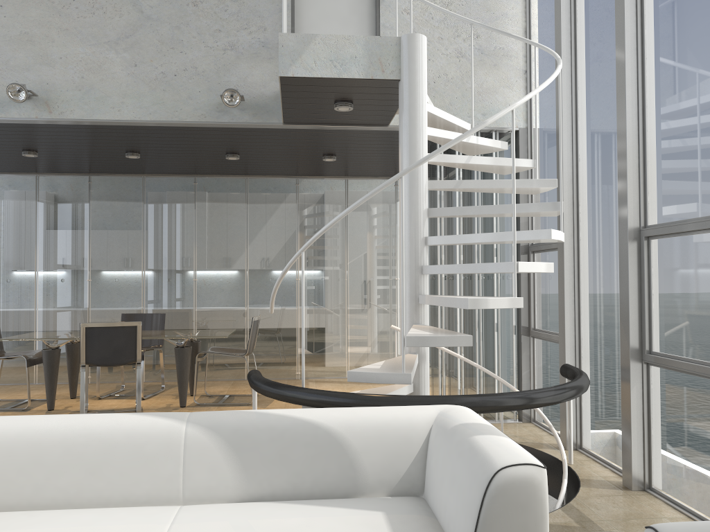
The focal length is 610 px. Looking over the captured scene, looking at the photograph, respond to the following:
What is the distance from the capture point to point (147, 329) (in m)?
7.37

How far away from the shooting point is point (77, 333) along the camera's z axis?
671cm

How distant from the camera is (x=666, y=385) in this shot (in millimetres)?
3605

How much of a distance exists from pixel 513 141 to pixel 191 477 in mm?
2397

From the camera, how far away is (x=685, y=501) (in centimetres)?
344

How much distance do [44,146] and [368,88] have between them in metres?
3.77

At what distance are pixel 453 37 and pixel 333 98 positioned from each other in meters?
1.63

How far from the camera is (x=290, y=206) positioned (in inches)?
321

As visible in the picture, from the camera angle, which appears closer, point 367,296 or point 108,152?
point 108,152

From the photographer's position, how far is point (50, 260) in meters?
7.89

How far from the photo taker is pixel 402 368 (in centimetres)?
331

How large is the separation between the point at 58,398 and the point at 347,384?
333 centimetres

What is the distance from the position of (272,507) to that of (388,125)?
12.6 ft

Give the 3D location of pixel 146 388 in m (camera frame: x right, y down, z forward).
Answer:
(-2.53, 1.49, 7.47)

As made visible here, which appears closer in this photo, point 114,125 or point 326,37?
point 326,37

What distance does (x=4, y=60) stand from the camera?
523 cm

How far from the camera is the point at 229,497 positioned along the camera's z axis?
2571 mm

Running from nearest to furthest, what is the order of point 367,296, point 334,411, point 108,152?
point 334,411 → point 108,152 → point 367,296

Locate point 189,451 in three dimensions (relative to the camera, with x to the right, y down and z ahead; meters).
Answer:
(-0.69, 0.78, 2.58)

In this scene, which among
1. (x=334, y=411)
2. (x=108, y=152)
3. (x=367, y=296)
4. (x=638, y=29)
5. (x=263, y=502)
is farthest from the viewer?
(x=367, y=296)

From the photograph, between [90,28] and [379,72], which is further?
[90,28]

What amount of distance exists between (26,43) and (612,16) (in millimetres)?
4690

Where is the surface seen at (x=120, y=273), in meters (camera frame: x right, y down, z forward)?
(-3.04, 0.09, 7.96)
